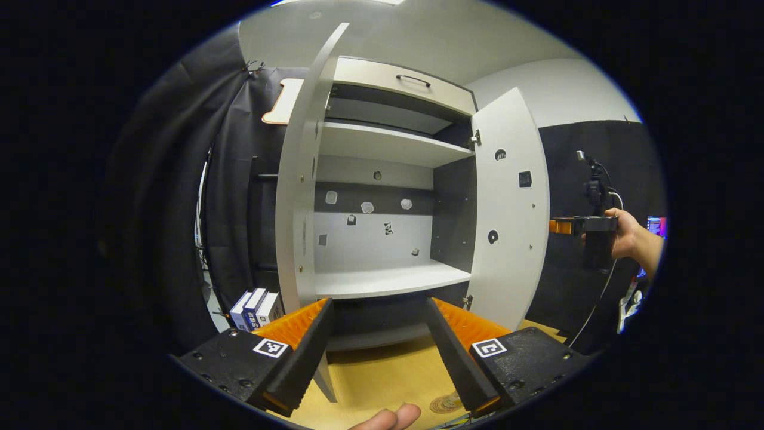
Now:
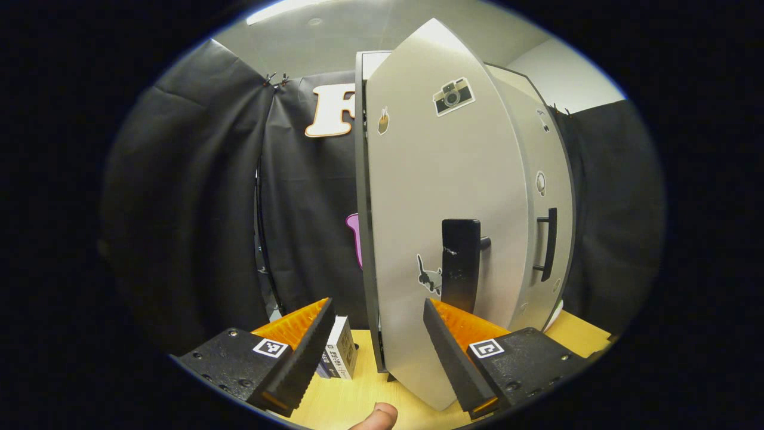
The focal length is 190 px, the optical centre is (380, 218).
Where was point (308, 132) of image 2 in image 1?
[264, 118]
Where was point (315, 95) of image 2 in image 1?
[280, 86]
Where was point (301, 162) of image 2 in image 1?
[251, 144]
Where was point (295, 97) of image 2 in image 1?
[263, 85]
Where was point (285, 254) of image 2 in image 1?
[222, 230]
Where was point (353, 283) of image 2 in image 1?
hidden
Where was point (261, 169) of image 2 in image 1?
[214, 146]
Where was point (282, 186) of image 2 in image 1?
[230, 165]
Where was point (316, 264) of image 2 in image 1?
[249, 242]
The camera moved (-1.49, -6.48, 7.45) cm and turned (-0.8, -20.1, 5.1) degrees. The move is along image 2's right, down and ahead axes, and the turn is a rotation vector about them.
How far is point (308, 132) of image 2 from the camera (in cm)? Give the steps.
Match in image 1: (264, 118)
Lens distortion: too large to triangulate
Estimated depth ≈ 61.9 cm
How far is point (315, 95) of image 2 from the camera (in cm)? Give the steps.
Match in image 1: (280, 86)
Lens distortion: too large to triangulate
Estimated depth ≈ 61.3 cm
